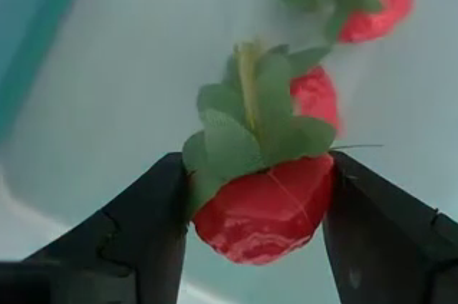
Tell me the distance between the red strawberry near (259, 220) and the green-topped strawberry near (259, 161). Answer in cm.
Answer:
1.1
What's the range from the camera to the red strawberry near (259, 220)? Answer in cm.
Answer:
8.5
